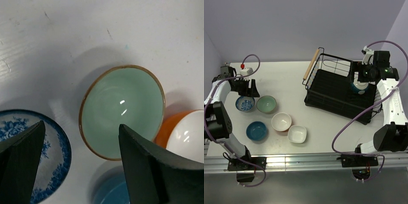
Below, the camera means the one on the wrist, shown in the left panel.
Tell me if the patterned bowl located at (6, 130) is further right than the fingers. no
How far away is the blue bowl located at (113, 198) from the hand's fingertips, in metres? around 0.168 m
Please find the distance between the mint bowl located at (122, 110) and the gripper's fingertips. Use metres. around 0.124 m
What's the approach-axis offset to the patterned bowl located at (6, 130) from the fingertips, in metres? around 0.023 m
